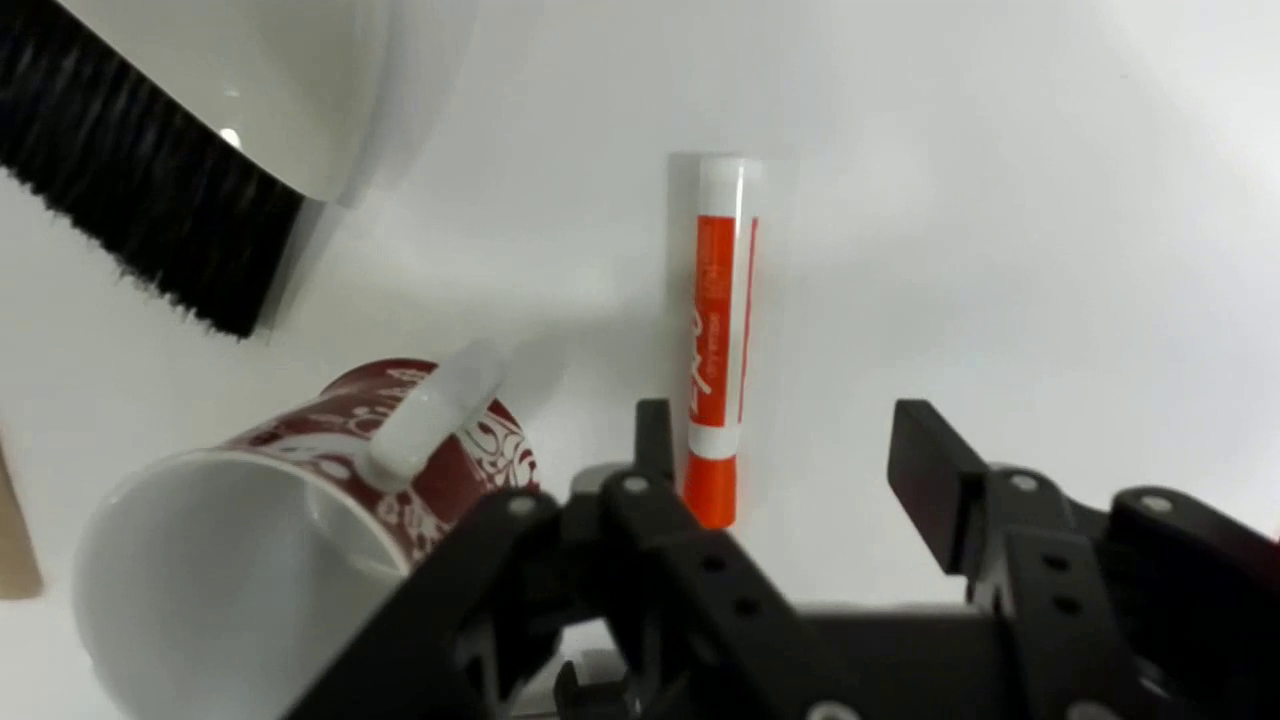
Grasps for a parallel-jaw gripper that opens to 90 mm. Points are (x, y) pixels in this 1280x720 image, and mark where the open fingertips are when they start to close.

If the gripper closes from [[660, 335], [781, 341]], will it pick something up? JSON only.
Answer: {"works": true}

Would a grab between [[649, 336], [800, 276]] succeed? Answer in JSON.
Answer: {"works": true}

